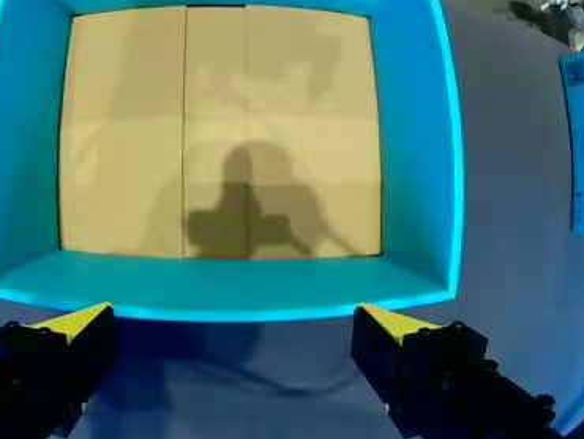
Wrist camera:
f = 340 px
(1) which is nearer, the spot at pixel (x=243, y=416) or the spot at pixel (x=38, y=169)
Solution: When the spot at pixel (x=243, y=416) and the spot at pixel (x=38, y=169) are compared by distance to the camera, the closer is the spot at pixel (x=38, y=169).
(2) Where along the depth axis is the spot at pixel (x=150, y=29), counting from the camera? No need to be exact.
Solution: The distance between the lens and the spot at pixel (x=150, y=29) is 30 centimeters.
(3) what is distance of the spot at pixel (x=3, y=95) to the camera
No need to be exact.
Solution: From where the picture was taken, the spot at pixel (x=3, y=95) is about 19 centimeters away.
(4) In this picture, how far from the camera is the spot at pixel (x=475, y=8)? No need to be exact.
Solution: The range from the camera to the spot at pixel (x=475, y=8) is 37 centimeters.
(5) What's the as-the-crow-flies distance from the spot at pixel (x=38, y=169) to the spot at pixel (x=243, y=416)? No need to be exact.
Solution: Measured point to point, the spot at pixel (x=38, y=169) and the spot at pixel (x=243, y=416) are 37 centimeters apart.
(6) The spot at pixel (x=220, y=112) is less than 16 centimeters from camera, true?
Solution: No
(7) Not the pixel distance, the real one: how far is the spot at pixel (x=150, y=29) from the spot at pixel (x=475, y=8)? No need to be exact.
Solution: The estimated distance from the spot at pixel (x=475, y=8) to the spot at pixel (x=150, y=29) is 46 centimeters.
